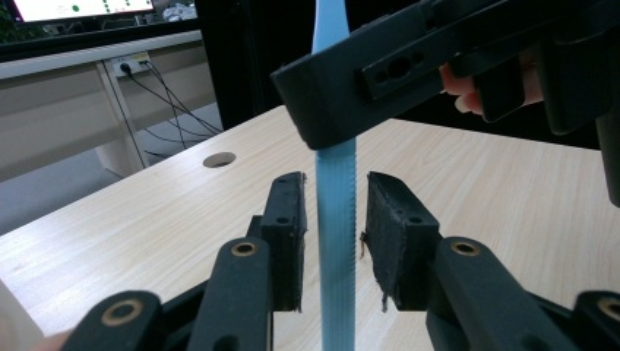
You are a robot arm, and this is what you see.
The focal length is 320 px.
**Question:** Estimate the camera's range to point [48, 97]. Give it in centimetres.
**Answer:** 127.6 centimetres.

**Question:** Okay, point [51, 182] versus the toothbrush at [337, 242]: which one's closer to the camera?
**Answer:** The toothbrush at [337, 242].

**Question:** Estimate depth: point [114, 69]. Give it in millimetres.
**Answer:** 1425 millimetres.

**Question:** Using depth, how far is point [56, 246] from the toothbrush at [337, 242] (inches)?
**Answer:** 14.5 inches.

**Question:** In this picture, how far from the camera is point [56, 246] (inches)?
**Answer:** 13.1 inches.

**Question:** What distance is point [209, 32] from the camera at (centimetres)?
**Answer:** 130.4 centimetres.

